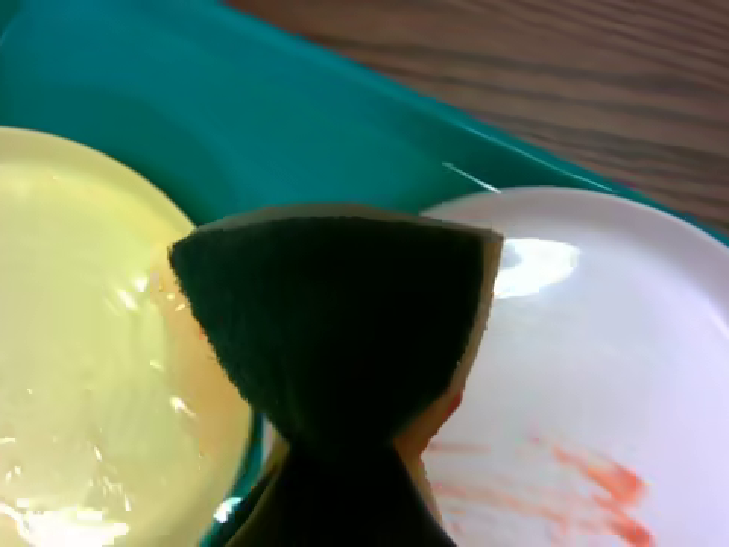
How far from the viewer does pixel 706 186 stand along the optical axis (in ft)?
0.594

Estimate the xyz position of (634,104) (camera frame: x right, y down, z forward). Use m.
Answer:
(0.098, -0.062, 0.184)

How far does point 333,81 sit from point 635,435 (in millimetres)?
168

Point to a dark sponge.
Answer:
(337, 310)

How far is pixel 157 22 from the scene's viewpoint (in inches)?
7.72

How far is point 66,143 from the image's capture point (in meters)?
0.181

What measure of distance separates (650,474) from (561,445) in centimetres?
3.1

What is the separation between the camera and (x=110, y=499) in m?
0.192

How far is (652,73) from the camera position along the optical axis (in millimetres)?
183

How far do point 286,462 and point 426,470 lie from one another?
0.123 metres

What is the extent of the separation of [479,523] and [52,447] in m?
0.170

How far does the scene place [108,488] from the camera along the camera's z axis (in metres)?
0.193

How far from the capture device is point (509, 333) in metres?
0.182

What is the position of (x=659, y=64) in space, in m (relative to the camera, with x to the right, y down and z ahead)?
(0.107, -0.076, 0.182)

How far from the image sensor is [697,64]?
0.594 ft
